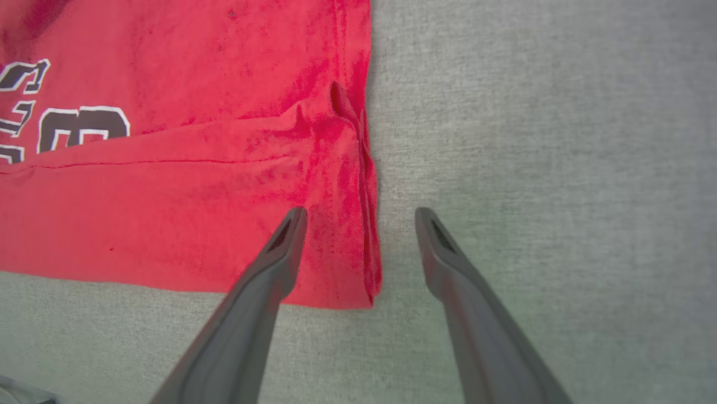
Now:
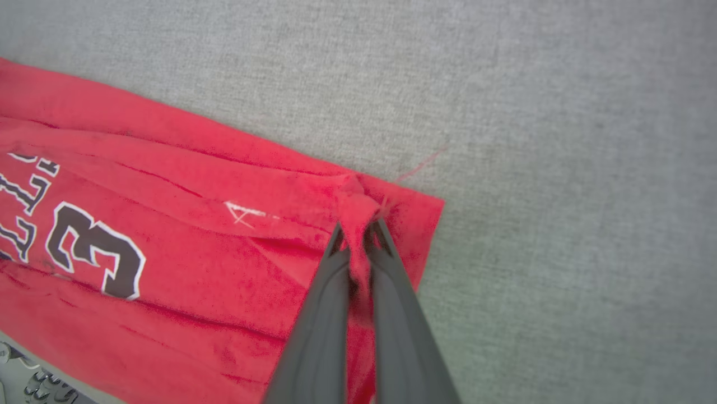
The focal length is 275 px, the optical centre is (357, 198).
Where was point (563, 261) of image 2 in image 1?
[527, 127]
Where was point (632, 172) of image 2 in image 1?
[570, 30]
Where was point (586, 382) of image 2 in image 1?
[580, 238]
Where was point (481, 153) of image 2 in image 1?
[427, 48]
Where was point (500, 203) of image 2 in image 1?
[455, 89]
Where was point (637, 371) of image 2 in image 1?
[628, 215]
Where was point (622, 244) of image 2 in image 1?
[578, 97]
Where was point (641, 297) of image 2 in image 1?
[610, 142]
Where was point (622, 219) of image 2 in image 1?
[573, 74]
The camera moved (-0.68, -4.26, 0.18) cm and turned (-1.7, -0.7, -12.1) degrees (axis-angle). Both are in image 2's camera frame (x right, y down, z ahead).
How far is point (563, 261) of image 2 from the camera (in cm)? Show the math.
In image 1: (527, 127)
Lens distortion: small
Without the rotation = (527, 127) rotated by (1.7, 0.7, 12.1) degrees = (545, 156)
Parallax in y = 156 - 261 = -105 px
Pixels from centre = 156 - 198 = -42 px
Depth = (focal length · move down - pixels from centre · move ahead) / parallax = (275 · (-4.26) - (-42) · 0.18) / (-105) = (-1171.5 - (-7.56)) / (-105) = -1163.94 / (-105) = 11.1 cm
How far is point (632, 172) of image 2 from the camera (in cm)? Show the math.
In image 1: (570, 30)
Lens distortion: too large to triangulate
Depth ≈ 10.6 cm
